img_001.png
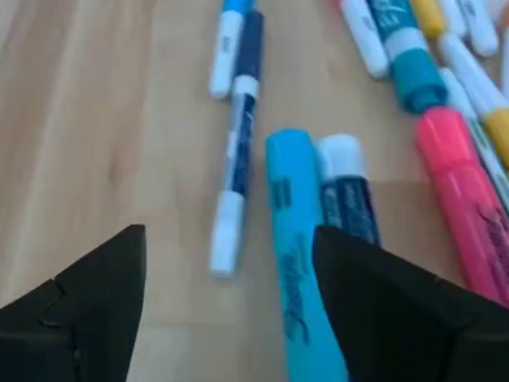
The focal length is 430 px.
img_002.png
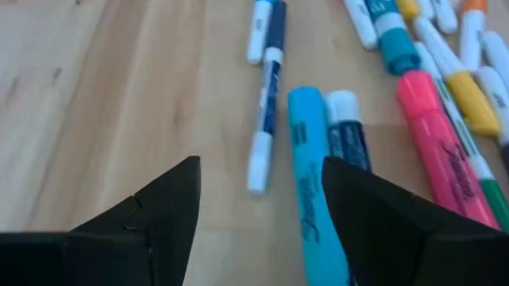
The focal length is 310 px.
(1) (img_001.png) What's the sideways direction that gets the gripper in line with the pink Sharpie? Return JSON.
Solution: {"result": "right"}
